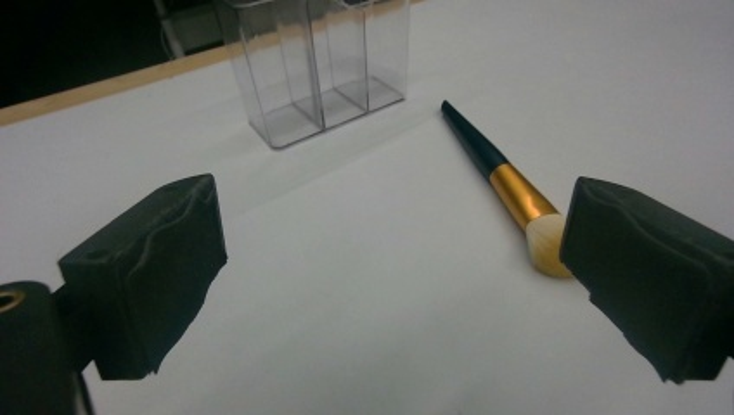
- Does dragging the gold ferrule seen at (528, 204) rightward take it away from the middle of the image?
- yes
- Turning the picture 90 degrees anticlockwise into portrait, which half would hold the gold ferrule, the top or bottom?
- top
